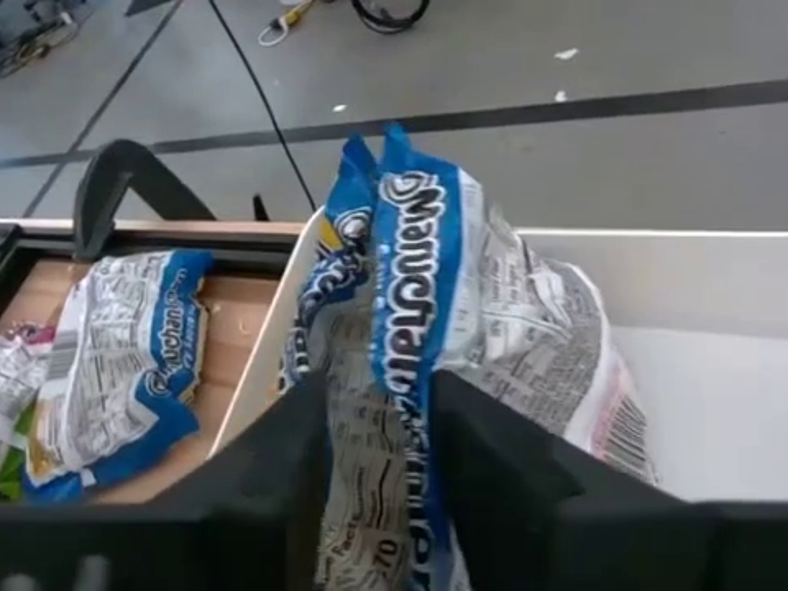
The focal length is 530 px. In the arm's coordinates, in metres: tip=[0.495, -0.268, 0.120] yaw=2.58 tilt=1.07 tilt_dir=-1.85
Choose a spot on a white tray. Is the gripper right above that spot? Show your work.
White tray: at (733, 355)
Going straight down, the gripper lands at: (384, 388)
Offset right in the image ~ 0.088 m
Offset up in the image ~ 0.046 m
Image right, in the arm's axes = (cos(yaw), sin(yaw)) = (cos(2.58), sin(2.58)) = (-0.846, 0.533)
Image up, in the arm's axes = (-sin(yaw), cos(yaw)) = (-0.533, -0.846)
Move = offset right * image right + offset up * image up = 0.088 * (-0.846, 0.533) + 0.046 * (-0.533, -0.846) = (-0.099, 0.008) m
New position = tip + move = (0.495, -0.268) + (-0.099, 0.008) = (0.396, -0.260) m
Length of the move = sqrt((-0.099)**2 + 0.008**2) = 0.099 m
Lined up (within 0.02 m)? 0.099 >= 0.02, so no
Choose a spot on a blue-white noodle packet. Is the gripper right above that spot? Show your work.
Blue-white noodle packet: at (445, 296)
Going straight down, the gripper lands at: (384, 388)
Offset right in the image ~ 0.016 m
Offset up in the image ~ 0.016 m
Image right, in the arm's axes = (cos(yaw), sin(yaw)) = (cos(2.58), sin(2.58)) = (-0.846, 0.533)
Image up, in the arm's axes = (-sin(yaw), cos(yaw)) = (-0.533, -0.846)
Move = offset right * image right + offset up * image up = 0.016 * (-0.846, 0.533) + 0.016 * (-0.533, -0.846) = (-0.022, -0.005) m
New position = tip + move = (0.495, -0.268) + (-0.022, -0.005) = (0.473, -0.273) m
Length of the move = sqrt((-0.022)**2 + (-0.005)**2) = 0.023 m
Lined up (within 0.02 m)? 0.023 >= 0.02, so no
